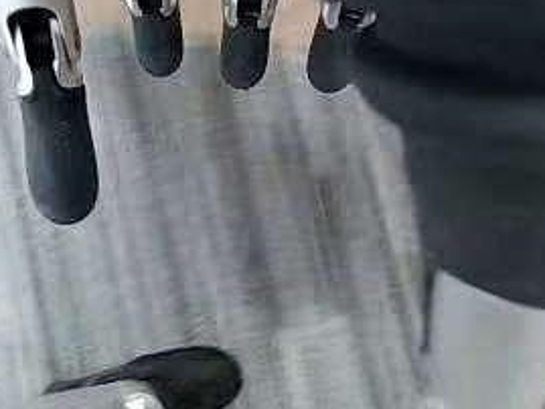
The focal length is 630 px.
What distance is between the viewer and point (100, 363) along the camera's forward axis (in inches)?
21.36

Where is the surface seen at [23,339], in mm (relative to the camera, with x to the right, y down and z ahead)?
(-218, 117, 530)

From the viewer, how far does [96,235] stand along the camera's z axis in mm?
558

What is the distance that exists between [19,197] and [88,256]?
82mm

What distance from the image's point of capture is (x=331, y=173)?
0.618 meters

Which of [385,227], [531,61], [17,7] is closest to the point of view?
[531,61]

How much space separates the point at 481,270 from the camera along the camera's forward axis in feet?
0.248

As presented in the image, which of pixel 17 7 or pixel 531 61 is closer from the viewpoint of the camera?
pixel 531 61

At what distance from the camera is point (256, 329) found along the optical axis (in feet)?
1.897

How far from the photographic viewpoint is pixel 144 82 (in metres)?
0.588

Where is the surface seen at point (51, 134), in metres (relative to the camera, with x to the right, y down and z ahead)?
(-0.045, -0.014, 0.125)

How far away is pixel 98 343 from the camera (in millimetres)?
544

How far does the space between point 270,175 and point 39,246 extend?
8.78 inches

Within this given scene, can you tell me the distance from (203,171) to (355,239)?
158 mm

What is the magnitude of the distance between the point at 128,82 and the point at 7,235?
0.593 feet

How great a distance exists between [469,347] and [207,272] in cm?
50.2

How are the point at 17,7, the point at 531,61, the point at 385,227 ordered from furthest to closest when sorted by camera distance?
the point at 385,227, the point at 17,7, the point at 531,61

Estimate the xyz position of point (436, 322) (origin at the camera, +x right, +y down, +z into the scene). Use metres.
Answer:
(0.021, 0.016, 0.087)

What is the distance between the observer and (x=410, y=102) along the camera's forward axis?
6.8 centimetres

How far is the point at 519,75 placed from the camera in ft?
0.202

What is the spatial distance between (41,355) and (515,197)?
1.748ft

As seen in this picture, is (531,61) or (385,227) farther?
(385,227)
